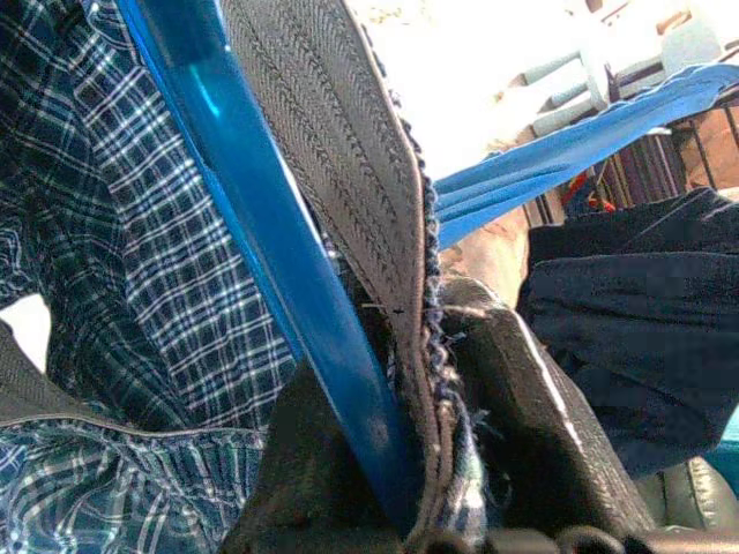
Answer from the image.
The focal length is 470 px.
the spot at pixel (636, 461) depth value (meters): 0.462
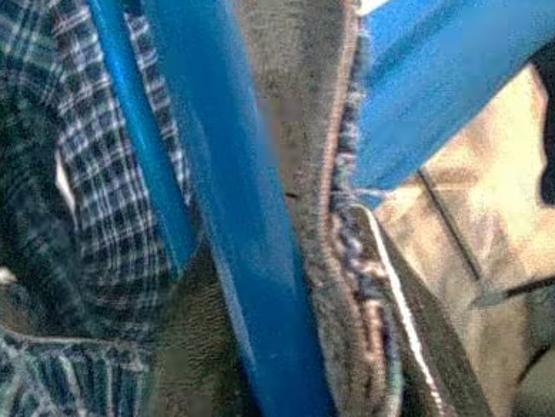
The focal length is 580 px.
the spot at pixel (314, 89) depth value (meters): 0.066
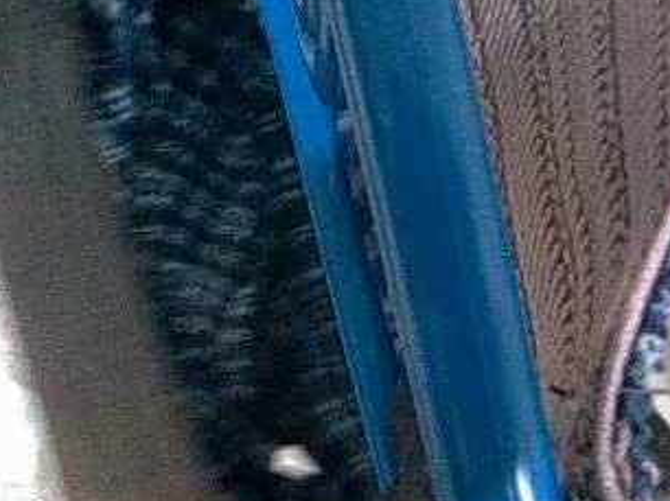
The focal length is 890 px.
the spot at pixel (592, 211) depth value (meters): 0.076
